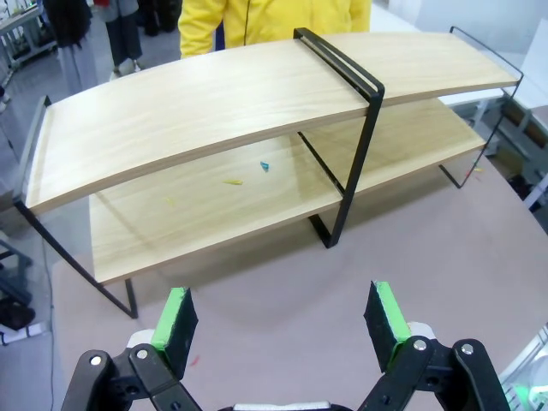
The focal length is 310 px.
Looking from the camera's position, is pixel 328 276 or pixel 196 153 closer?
pixel 196 153

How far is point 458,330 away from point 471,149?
376 mm

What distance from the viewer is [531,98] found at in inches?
42.19

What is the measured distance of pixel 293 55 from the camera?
16.02 inches

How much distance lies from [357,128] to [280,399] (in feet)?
1.705

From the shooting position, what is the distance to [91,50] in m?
2.018

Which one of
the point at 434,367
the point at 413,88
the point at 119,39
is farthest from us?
the point at 119,39

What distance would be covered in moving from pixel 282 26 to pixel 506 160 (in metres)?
1.827

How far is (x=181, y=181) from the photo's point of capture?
1.661ft

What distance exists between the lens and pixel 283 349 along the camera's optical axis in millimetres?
498

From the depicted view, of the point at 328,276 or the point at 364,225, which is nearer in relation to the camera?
the point at 328,276

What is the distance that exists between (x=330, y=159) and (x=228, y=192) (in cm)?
18.6

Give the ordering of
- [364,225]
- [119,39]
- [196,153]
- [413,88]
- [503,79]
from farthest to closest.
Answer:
[119,39] → [364,225] → [503,79] → [413,88] → [196,153]

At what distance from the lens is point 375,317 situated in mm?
120

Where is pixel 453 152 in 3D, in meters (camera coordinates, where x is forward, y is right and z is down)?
(0.555, 0.366, -0.117)

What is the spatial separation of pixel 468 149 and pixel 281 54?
0.442 m

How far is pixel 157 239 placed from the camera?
44.0cm

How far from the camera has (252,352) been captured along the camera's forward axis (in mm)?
495

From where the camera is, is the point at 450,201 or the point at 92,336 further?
the point at 450,201

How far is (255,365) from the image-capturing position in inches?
18.95

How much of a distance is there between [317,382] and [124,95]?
525mm

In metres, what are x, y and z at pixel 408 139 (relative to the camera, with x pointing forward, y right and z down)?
(0.571, 0.269, -0.140)

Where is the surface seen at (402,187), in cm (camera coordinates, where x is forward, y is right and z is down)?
(70.8, 31.2, -5.6)
